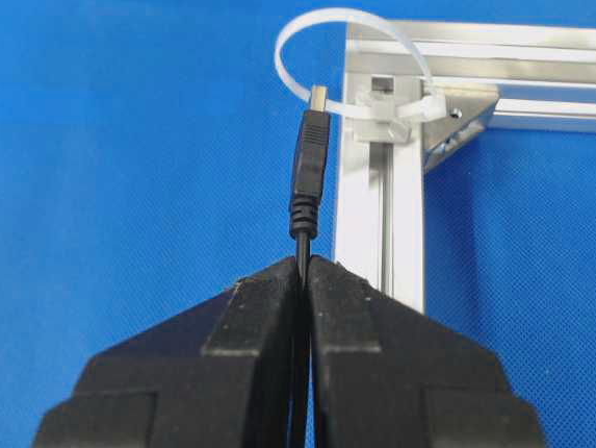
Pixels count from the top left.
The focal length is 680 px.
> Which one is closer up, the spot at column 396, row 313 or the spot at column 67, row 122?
The spot at column 396, row 313 is closer.
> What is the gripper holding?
A black cable
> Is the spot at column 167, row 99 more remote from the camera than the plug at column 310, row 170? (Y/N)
Y
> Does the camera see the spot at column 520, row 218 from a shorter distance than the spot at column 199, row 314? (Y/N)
N
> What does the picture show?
A black gripper holds a black cable with a small metal-tipped plug near a white zip tie loop on a silver metal frame, over a blue surface.
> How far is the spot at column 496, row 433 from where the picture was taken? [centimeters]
7.0 cm or so.
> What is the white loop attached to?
The silver metal frame
